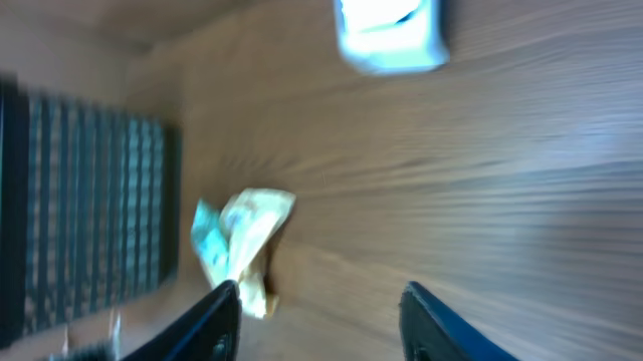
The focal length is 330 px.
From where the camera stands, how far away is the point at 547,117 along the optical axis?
267 mm

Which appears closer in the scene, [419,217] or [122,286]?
[419,217]

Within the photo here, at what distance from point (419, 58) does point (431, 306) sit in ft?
0.920

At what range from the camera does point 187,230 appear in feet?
2.126

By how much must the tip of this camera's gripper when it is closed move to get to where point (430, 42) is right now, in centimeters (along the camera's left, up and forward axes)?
(-9.7, 15.3, 18.6)

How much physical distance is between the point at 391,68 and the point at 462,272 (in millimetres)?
218

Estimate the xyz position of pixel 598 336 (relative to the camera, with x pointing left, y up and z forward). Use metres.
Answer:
(-0.212, -0.119, 0.245)

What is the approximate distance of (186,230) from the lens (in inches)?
25.63

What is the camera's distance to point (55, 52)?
788 millimetres

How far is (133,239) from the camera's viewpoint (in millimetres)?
591

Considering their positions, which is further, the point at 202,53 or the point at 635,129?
the point at 202,53

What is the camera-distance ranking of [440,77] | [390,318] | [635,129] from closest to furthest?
[635,129] < [440,77] < [390,318]

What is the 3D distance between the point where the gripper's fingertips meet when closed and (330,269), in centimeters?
32.8

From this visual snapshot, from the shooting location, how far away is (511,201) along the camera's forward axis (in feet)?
0.927

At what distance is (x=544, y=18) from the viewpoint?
10.58 inches

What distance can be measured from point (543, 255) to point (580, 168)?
7.5cm

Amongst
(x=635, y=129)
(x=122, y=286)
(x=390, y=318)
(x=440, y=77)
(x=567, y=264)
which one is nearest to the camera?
(x=635, y=129)

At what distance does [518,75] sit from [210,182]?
49.6cm

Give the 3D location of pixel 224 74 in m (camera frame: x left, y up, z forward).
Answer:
(0.165, 0.184, 0.570)

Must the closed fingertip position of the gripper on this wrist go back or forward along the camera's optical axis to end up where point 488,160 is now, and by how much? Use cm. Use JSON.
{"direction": "forward", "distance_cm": 20.0}

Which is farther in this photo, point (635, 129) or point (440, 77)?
point (440, 77)

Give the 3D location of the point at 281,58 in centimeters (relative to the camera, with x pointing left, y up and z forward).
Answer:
(5.4, 17.6, 47.5)

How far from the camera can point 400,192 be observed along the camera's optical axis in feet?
1.153

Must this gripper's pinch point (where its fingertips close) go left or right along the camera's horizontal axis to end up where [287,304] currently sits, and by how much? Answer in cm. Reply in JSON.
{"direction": "left", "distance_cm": 4.4}

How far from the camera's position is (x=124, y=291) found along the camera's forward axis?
58.3 cm

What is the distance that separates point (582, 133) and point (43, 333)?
0.732 meters

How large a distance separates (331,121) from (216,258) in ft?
0.832
